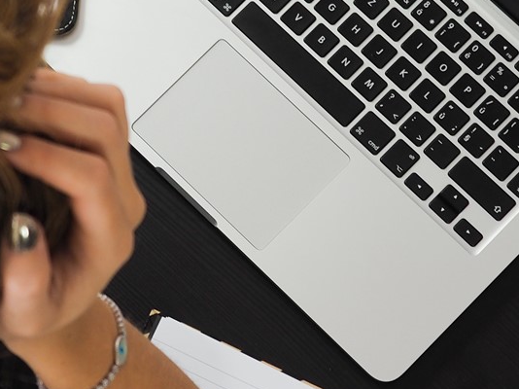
> Tell me the width of the laptop trackpad at (242, 144) in the real world. Round it. Reply in plain English.
Edge to edge, the laptop trackpad at (242, 144) spans 11 centimeters.
> farther from camera: the silver beaded bracelet at (111, 369) or the laptop trackpad at (242, 144)? Reply in plain English.
Of the silver beaded bracelet at (111, 369) and the laptop trackpad at (242, 144), the more distant from the viewpoint is the laptop trackpad.
> the depth at the spacebar key at (298, 63)? Round it. Reply in plain English.
The distance from the camera to the spacebar key at (298, 63) comes out to 67 centimeters.
> Work out how long the spacebar key at (298, 63) is. Round it. Reply in plain English.
The span of the spacebar key at (298, 63) along its longest direction is 10 centimeters.
> Estimate the real-world distance between the spacebar key at (298, 63) and the silver beaded bracelet at (111, 369). Round it. Reply in plain English.
The silver beaded bracelet at (111, 369) lies at a distance from the spacebar key at (298, 63) of about 24 centimeters.
